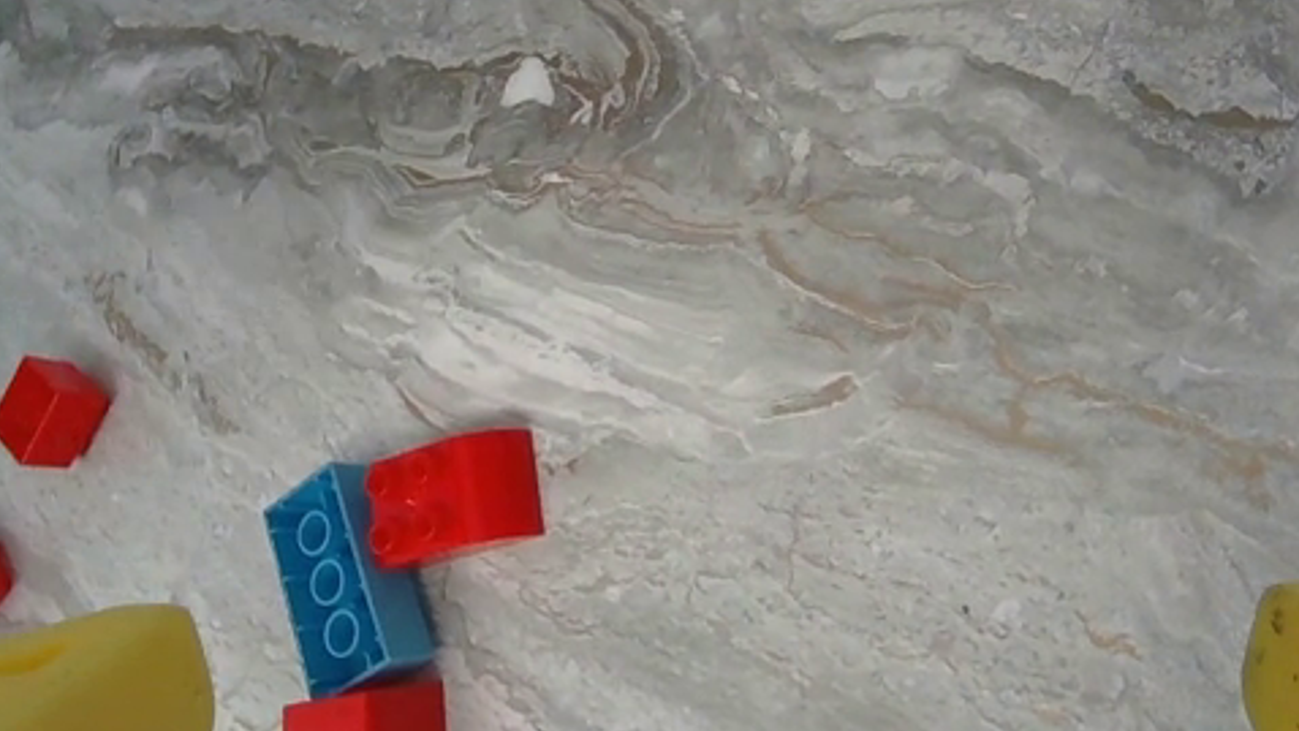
Q: in the photo, does the red lego at column 460, row 493 have to go down or up to get to the blue brick at column 360, row 620?
A: down
Q: With an aperture of 6 cm, is the gripper wide enough for the red lego at column 460, row 493?
A: yes
Q: To sit in the horizontal centre of the image, should the blue brick at column 360, row 620 move right or left?
A: right
